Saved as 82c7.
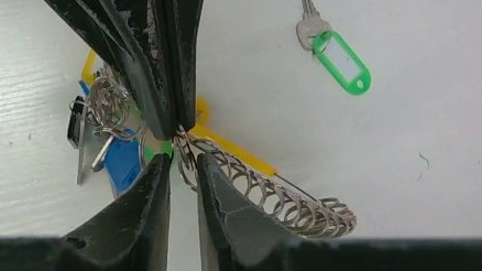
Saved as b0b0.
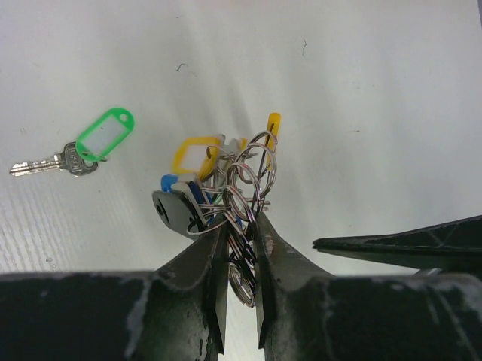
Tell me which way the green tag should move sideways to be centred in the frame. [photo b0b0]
right
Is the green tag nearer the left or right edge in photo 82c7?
right
